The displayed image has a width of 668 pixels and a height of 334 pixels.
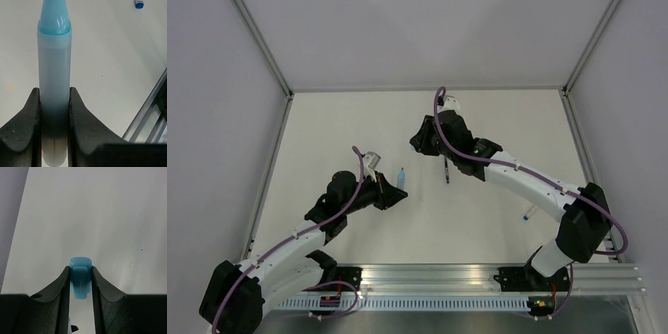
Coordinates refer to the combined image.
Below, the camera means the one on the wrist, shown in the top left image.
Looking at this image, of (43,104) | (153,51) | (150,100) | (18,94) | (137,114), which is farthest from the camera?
(153,51)

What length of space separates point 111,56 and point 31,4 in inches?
6.28

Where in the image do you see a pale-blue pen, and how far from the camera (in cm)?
(54, 49), 9.8 cm

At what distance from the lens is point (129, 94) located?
0.428m

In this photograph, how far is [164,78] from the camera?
0.514 metres

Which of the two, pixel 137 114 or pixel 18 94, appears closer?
pixel 18 94

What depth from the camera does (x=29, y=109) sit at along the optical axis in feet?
0.355

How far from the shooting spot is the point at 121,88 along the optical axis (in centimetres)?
41.4

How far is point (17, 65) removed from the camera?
28.9 cm

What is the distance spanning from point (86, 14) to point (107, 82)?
0.366 feet

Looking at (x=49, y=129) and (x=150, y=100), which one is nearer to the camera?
(x=49, y=129)

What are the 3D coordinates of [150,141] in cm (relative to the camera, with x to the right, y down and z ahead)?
(11.2, 9.6, 43.9)

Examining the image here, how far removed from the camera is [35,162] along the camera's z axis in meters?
0.075

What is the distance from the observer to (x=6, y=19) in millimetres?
289

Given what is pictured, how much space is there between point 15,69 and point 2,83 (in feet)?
0.079

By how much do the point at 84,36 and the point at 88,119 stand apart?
29.3 centimetres

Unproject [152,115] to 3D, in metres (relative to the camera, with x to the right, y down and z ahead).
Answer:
(0.121, 0.057, 0.459)

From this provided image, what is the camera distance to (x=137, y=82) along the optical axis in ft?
1.477
